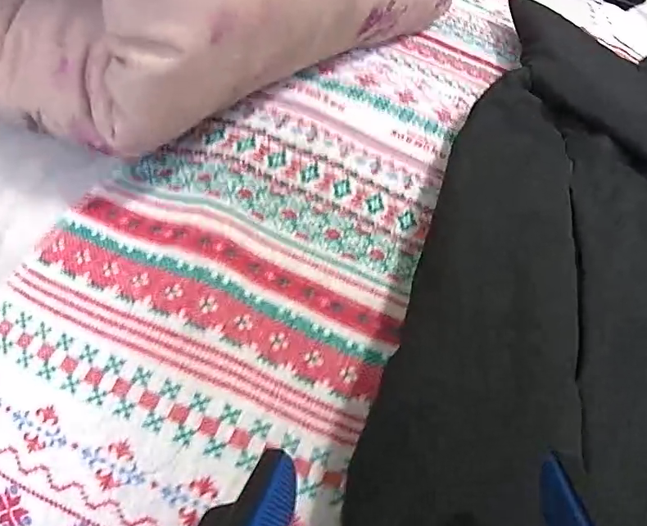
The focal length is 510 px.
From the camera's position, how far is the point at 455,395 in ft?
0.546

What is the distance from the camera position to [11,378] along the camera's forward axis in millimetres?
156

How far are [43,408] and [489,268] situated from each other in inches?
7.33

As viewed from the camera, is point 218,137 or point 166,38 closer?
point 166,38

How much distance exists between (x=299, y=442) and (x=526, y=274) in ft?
0.406

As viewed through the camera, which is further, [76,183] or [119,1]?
[76,183]

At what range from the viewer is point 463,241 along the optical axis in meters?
0.217

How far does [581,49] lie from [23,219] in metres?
0.434

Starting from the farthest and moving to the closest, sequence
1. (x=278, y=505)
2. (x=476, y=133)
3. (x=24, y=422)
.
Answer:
(x=476, y=133) → (x=24, y=422) → (x=278, y=505)

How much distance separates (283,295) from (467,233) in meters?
0.087

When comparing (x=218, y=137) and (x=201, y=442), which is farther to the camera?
(x=218, y=137)

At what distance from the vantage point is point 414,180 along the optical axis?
0.264m

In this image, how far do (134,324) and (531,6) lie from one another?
17.88 inches

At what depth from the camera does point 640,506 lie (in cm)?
14.8

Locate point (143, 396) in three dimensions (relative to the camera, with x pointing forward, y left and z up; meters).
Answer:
(0.163, 0.064, -0.044)

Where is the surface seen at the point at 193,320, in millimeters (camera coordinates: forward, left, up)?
(183, 49, -20)

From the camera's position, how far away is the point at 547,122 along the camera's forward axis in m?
0.304

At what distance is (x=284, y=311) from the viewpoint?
0.641ft

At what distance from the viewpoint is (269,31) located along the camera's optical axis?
0.208 m

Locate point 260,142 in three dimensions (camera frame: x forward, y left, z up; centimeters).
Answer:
(25.4, 3.4, 6.2)

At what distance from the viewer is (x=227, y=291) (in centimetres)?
19.4

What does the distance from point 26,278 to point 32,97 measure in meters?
0.087

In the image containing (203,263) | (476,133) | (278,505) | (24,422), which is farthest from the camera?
(476,133)
